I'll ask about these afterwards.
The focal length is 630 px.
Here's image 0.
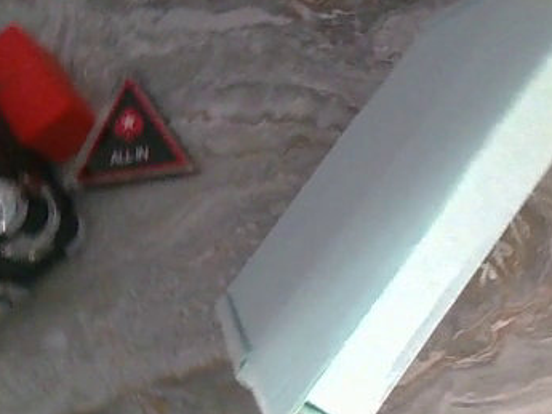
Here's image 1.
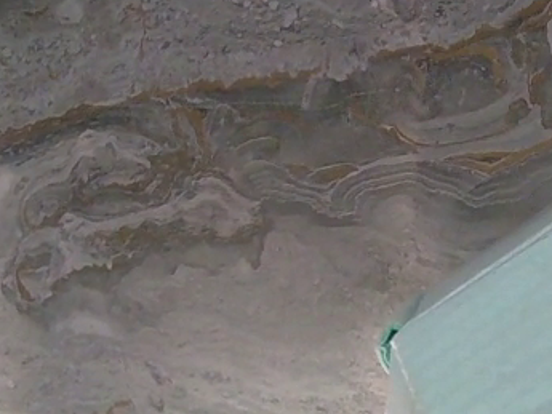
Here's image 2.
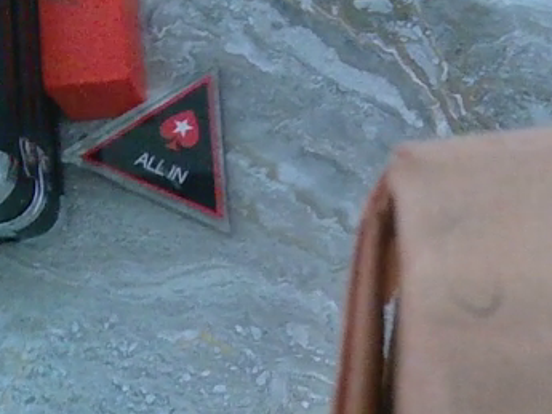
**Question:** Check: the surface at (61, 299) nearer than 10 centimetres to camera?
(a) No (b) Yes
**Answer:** (a) No

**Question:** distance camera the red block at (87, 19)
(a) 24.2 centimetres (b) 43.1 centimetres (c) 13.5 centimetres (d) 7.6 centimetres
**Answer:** (a) 24.2 centimetres

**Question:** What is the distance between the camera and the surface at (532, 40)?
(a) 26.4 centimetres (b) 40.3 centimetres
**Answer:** (a) 26.4 centimetres

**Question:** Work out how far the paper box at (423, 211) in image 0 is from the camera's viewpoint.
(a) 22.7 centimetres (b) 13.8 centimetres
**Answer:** (b) 13.8 centimetres

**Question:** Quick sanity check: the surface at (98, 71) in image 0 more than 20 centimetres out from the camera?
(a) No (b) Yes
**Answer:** (b) Yes

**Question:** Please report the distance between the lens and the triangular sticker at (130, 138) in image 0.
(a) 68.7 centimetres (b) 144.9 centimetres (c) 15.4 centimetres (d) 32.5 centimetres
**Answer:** (d) 32.5 centimetres

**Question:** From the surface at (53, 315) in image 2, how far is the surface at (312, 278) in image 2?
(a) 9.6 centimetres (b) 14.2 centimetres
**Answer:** (a) 9.6 centimetres

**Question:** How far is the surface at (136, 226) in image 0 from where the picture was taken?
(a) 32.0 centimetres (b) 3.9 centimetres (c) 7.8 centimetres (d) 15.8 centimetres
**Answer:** (a) 32.0 centimetres

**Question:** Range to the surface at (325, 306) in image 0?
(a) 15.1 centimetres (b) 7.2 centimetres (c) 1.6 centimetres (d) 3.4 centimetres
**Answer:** (a) 15.1 centimetres

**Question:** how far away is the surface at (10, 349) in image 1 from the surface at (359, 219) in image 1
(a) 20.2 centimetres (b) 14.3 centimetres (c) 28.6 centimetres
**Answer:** (b) 14.3 centimetres

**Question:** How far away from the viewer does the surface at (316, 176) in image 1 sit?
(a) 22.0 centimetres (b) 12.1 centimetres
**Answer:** (a) 22.0 centimetres

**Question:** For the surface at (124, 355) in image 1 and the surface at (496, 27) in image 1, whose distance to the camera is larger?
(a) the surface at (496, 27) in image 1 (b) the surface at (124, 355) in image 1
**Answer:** (b) the surface at (124, 355) in image 1

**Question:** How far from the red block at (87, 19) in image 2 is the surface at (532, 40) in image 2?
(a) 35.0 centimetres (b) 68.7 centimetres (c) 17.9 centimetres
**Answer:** (c) 17.9 centimetres

